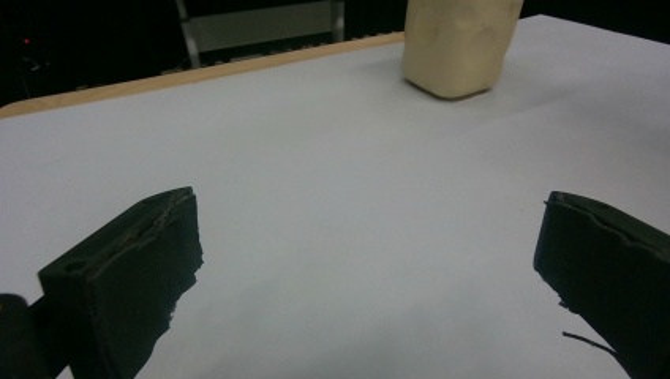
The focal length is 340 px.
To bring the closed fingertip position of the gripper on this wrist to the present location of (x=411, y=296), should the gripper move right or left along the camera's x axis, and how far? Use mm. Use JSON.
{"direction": "right", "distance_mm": 29}

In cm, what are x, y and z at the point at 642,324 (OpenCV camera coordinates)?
(5.6, 2.5, 6.3)

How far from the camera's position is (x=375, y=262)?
0.19 meters

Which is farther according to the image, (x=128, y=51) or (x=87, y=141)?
(x=128, y=51)

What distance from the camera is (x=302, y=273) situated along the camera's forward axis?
184 millimetres

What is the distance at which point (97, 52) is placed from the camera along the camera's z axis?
148.3 cm

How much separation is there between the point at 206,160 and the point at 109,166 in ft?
0.23

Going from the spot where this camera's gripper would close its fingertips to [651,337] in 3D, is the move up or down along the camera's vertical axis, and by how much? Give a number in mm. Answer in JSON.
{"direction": "down", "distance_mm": 19}

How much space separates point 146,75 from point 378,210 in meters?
1.73

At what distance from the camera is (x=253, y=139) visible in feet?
0.94

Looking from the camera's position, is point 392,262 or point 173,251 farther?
point 392,262

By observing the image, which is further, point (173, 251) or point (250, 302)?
point (250, 302)

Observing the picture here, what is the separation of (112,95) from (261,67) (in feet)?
0.60

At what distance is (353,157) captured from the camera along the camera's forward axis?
10.51 inches

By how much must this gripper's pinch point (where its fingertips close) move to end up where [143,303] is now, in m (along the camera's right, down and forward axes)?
(-0.047, 0.015, -0.046)

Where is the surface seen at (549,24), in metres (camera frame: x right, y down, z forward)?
(0.345, -0.267, 0.548)

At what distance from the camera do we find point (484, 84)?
34.4cm

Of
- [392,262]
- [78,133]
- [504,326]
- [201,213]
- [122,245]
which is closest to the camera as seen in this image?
[122,245]

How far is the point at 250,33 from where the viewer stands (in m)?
1.64

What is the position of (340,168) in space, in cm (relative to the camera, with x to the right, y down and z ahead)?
(0.4, -1.6, 25.6)

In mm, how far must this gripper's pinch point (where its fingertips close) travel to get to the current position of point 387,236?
95

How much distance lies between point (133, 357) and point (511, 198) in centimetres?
22.9

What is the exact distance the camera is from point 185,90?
0.36 metres

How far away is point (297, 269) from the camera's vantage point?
186mm

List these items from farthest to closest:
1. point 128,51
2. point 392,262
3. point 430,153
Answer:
point 128,51, point 430,153, point 392,262

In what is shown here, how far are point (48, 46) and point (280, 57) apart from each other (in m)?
1.52

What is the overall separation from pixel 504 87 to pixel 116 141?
1.249 feet
